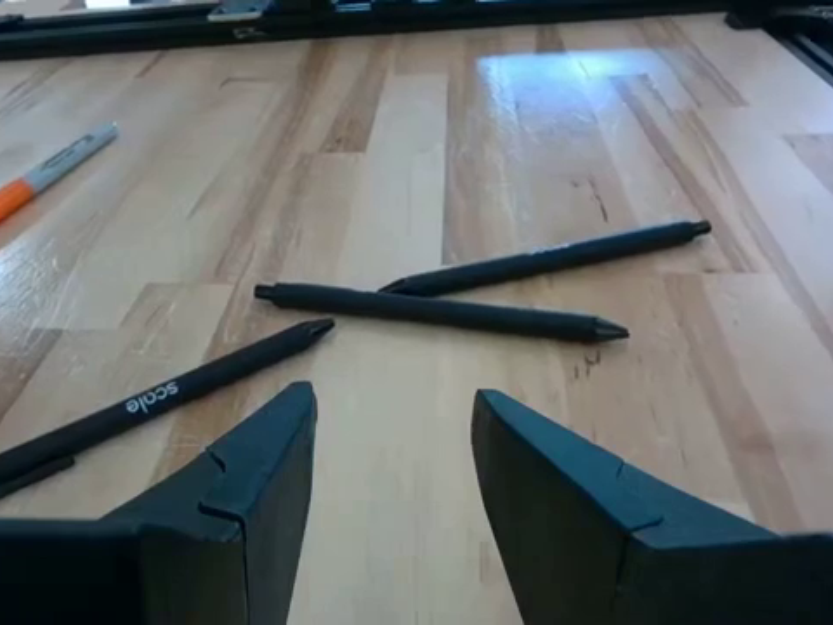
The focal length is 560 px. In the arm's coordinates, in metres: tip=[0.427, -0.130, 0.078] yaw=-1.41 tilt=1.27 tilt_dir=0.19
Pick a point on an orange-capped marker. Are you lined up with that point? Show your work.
Orange-capped marker: pixel (16, 193)
Spot straight below the gripper: (402, 590)
Offset right in the image: about -0.206 m
Offset up in the image: about 0.227 m
Image right, in the arm's axes = (cos(yaw), sin(yaw)) = (cos(-1.41), sin(-1.41)) = (0.160, -0.987)
Image up, in the arm's axes = (-sin(yaw), cos(yaw)) = (0.987, 0.160)
Move = offset right * image right + offset up * image up = -0.206 * (0.160, -0.987) + 0.227 * (0.987, 0.160) = (0.191, 0.240) m
Target = tip + move = (0.427, -0.130) + (0.191, 0.240) = (0.618, 0.110) m
Length of the move = sqrt(0.191^2 + 0.240^2) = 0.307 m
Lined up (within 0.02 m)? 0.307 >= 0.02, so no
